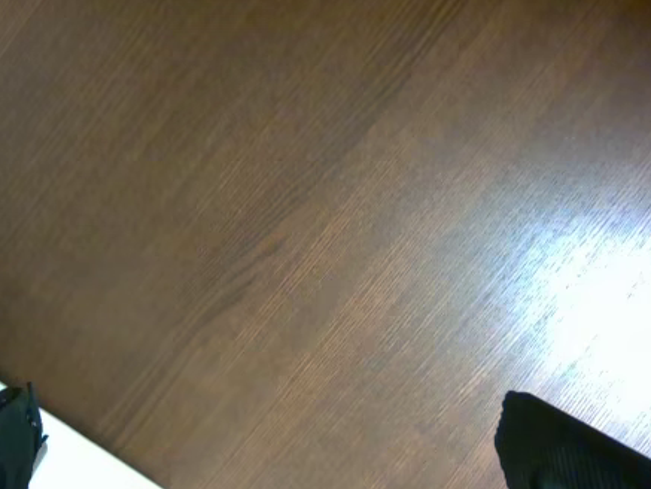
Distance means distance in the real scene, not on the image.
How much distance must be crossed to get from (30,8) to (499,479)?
53.0cm

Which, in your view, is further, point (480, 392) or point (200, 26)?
point (480, 392)

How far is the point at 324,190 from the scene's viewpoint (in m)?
0.381

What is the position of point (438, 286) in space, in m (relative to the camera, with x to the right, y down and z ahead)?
(0.086, 0.033, 0.391)

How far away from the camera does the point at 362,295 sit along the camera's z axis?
386 mm

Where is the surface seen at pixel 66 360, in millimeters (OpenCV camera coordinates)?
(-208, 93, 366)

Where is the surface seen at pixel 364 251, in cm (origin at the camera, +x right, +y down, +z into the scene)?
(2.9, 0.5, 38.5)

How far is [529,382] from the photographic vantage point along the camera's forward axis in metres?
0.401

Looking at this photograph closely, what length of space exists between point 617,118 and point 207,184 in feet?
1.052

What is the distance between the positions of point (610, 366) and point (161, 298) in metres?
0.355

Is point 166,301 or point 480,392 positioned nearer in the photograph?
point 166,301

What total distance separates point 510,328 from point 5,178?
0.419 metres

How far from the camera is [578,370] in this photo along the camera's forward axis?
15.89 inches

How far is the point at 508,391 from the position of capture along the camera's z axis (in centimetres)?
39.9

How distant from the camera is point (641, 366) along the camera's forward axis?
40.8 cm

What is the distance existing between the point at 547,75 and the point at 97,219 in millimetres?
369

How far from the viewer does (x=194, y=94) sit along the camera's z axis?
1.214 feet

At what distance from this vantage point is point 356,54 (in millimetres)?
380

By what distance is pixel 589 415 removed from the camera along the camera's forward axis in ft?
1.331

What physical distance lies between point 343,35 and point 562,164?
19.7cm
